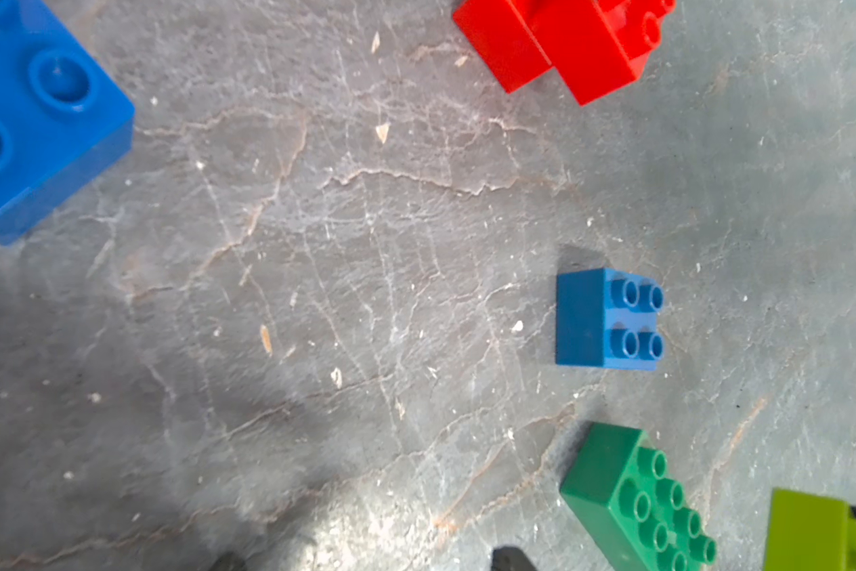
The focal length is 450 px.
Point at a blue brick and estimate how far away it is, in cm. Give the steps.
Position in the image: (607, 303)
Edge pixels: (557, 319), (656, 319)
Size in the image = 656 − 557 = 99 px
True size ≈ 3.6 cm
Distance from the camera = focal length × true size / size in the image = 450 × 3.6 / 99 = 16.4 cm
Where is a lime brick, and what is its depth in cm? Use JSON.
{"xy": [823, 557], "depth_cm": 15.0}
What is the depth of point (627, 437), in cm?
16.6
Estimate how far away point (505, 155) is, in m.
0.159
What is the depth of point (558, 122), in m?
0.174
